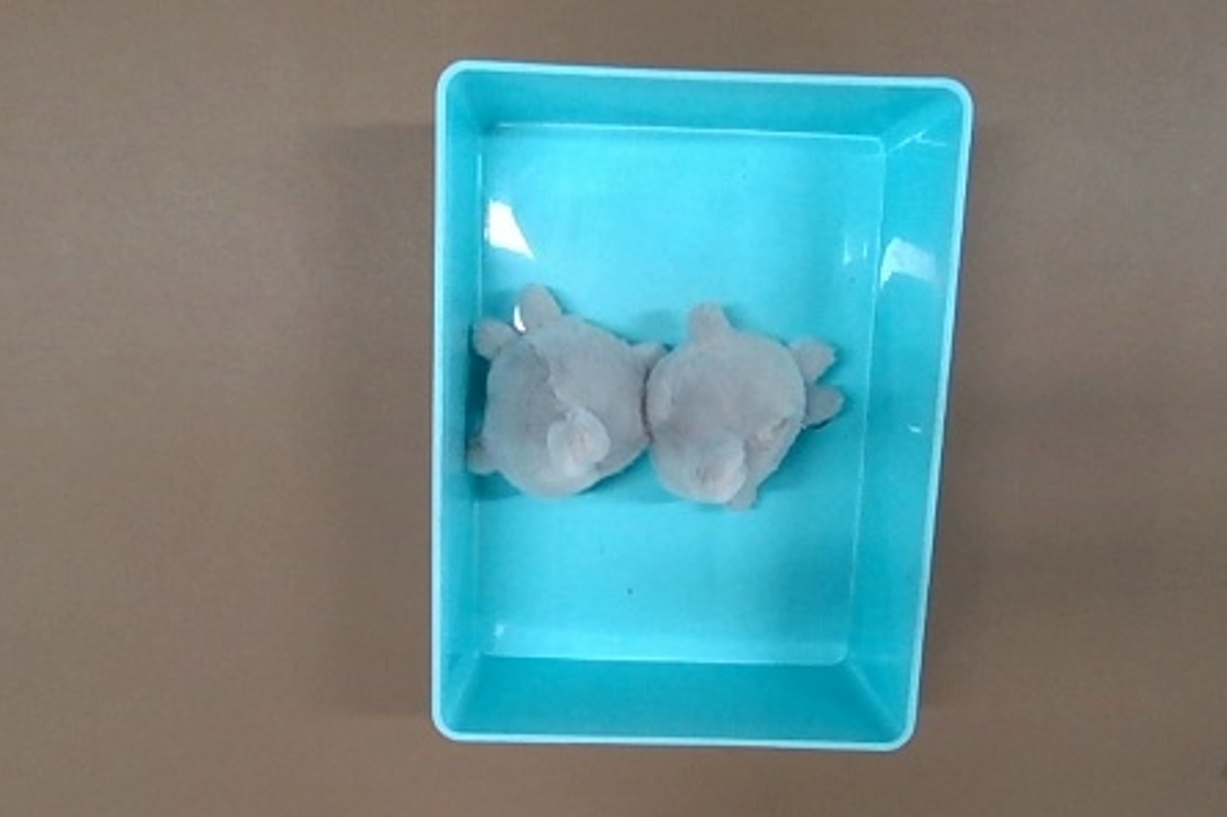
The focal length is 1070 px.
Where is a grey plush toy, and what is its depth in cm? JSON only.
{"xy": [735, 391], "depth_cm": 53.1}
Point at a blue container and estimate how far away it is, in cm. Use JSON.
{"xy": [620, 612], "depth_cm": 62.5}
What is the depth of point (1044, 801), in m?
0.655
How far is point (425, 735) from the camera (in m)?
0.636
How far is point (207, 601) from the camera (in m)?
0.616
